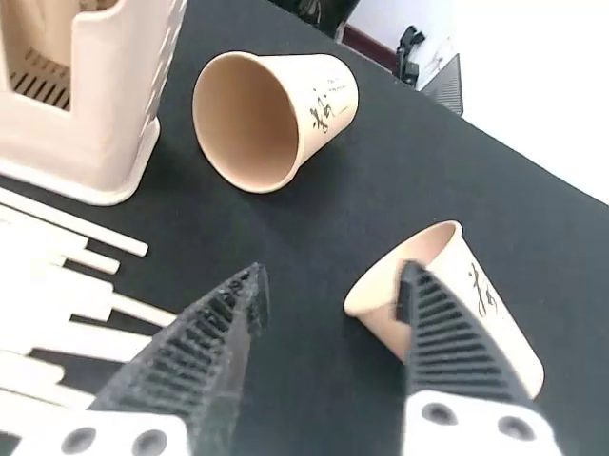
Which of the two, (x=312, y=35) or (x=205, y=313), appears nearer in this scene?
(x=205, y=313)

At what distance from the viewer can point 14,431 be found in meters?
0.159

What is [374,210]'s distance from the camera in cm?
29.8

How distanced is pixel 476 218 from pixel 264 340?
0.209 meters

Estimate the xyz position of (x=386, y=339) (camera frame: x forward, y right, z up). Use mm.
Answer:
(226, 46, -61)

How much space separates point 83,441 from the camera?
74 mm

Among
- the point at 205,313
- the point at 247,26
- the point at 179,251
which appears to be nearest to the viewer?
the point at 205,313

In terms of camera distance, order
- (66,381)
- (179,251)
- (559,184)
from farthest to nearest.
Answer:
(559,184)
(179,251)
(66,381)

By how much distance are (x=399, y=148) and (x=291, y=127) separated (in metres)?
0.099

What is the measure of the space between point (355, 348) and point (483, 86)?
3.894ft

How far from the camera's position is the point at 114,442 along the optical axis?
0.073 m

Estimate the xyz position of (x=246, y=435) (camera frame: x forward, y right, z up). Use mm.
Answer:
(195, -24, -96)

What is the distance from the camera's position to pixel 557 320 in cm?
32.2

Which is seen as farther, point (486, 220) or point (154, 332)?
point (486, 220)

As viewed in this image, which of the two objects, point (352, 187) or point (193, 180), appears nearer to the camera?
point (193, 180)

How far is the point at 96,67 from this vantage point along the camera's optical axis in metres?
0.157

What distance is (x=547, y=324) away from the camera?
31.5 cm

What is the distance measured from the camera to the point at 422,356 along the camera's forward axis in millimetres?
94

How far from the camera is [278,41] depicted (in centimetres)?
34.3

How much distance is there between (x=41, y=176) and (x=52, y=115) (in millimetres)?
41

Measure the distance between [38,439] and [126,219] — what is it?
0.511ft

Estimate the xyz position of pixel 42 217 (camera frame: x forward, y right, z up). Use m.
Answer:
(0.197, -0.117, 0.002)

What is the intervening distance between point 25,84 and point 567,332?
385 millimetres
